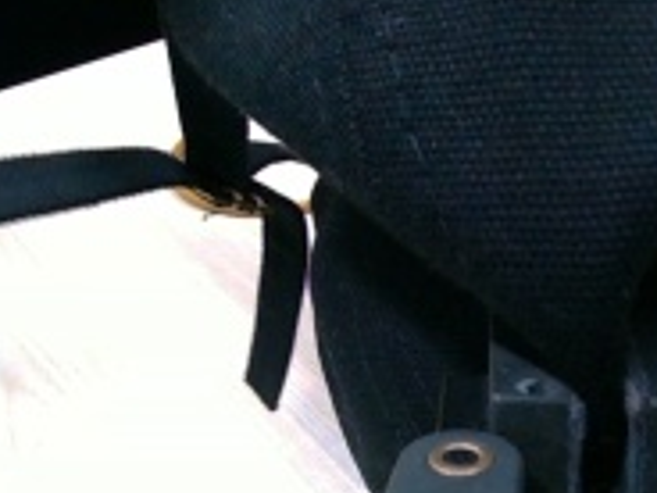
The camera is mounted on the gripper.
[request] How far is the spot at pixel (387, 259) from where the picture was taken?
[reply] ~0.115 m
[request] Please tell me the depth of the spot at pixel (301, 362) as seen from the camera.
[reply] ~0.301 m
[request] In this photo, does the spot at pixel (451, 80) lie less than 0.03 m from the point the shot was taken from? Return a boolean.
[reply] false
